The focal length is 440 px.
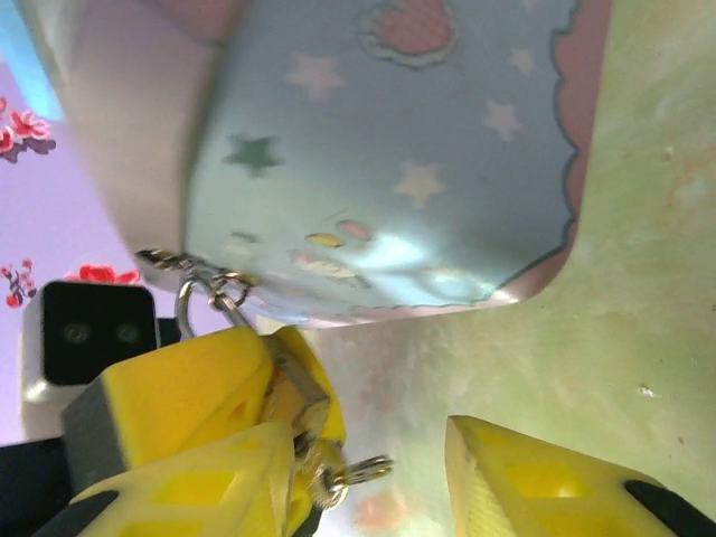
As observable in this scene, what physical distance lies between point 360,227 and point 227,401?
0.053 m

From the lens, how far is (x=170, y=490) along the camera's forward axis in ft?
0.227

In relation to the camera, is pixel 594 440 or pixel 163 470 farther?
pixel 594 440

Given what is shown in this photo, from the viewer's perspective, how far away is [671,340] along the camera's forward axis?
0.321 ft

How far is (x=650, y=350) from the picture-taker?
0.102 m

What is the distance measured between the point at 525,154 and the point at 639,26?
0.067 m

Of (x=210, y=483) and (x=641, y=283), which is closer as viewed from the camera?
(x=210, y=483)

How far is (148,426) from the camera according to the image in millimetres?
95

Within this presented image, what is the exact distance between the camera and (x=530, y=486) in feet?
0.238

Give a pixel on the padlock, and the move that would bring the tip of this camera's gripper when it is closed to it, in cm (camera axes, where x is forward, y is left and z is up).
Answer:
[293, 383], offset (0.9, 1.7, 1.0)

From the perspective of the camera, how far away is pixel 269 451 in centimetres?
7.6

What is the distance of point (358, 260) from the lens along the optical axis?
0.267 ft

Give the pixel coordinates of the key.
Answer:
(342, 477)

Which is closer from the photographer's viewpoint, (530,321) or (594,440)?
(594,440)

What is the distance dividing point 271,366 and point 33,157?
0.762 m

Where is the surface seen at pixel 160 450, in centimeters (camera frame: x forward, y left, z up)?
(9.1, 4.2, -3.8)

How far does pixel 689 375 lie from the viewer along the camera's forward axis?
0.095 m

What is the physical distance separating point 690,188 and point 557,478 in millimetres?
69

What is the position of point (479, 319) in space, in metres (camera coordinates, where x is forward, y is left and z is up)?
(0.163, -0.044, -0.019)
